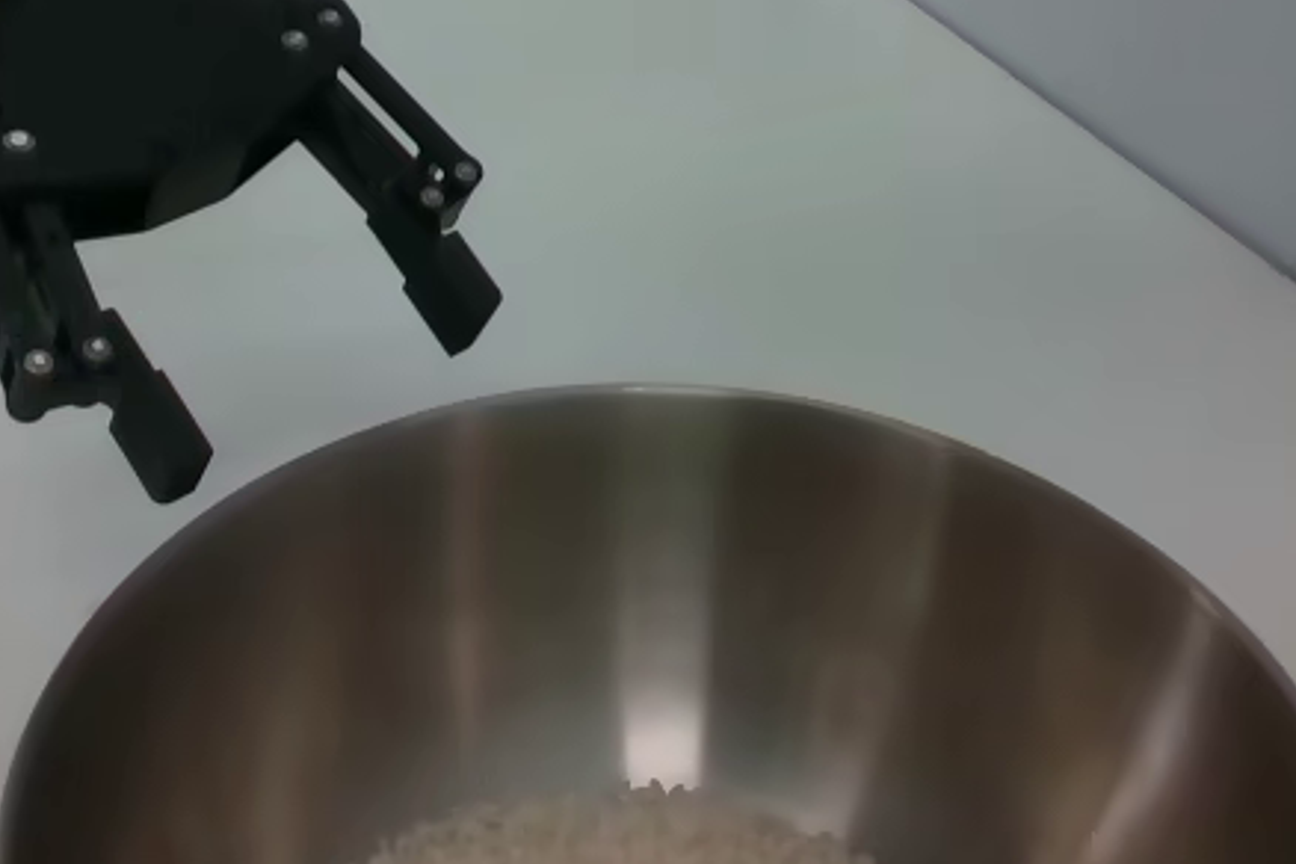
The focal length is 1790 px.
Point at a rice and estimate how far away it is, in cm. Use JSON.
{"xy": [640, 853], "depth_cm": 38.0}
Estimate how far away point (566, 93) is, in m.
0.75
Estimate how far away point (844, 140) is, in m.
0.72
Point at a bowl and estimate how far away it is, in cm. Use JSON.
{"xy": [832, 616], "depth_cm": 39.5}
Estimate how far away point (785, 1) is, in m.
0.85
